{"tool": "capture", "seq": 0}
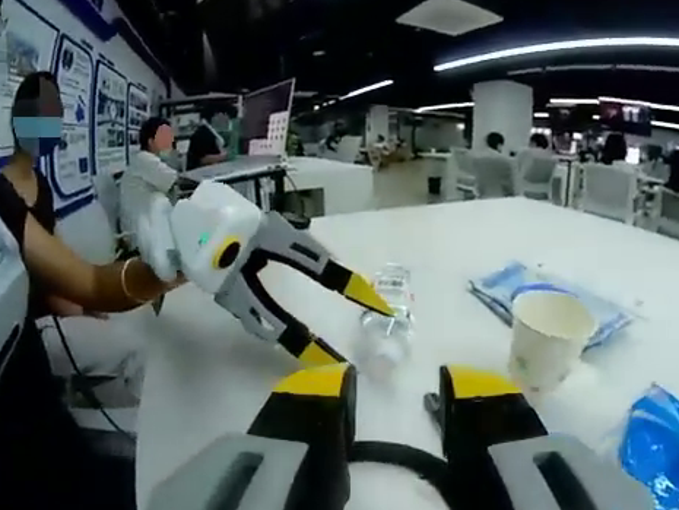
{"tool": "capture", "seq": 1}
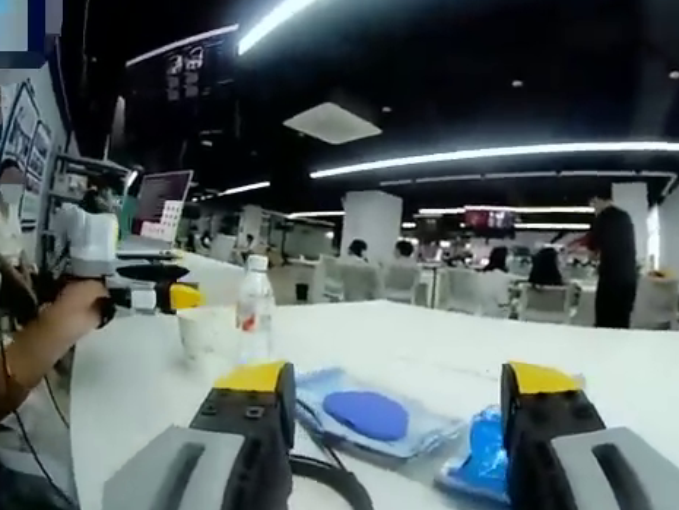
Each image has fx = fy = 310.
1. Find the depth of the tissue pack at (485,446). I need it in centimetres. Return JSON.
{"value_cm": 19.6}
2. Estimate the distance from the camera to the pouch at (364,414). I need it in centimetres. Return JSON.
{"value_cm": 31.8}
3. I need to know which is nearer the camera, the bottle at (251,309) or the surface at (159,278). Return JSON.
{"value": "surface at (159,278)"}
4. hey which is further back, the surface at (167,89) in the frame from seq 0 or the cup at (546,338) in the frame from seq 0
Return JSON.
{"value": "surface at (167,89) in the frame from seq 0"}
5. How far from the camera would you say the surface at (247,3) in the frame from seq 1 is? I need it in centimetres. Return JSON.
{"value_cm": 190.2}
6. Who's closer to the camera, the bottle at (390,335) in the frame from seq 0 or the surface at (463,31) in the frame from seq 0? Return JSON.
{"value": "bottle at (390,335) in the frame from seq 0"}
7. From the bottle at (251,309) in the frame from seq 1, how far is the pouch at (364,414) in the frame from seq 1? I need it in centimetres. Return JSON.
{"value_cm": 22.5}
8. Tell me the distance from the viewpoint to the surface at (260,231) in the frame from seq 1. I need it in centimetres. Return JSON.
{"value_cm": 545.8}
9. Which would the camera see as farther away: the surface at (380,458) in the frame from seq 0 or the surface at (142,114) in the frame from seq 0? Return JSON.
{"value": "surface at (142,114) in the frame from seq 0"}
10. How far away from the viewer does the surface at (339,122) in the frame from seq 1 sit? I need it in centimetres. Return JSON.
{"value_cm": 357.1}
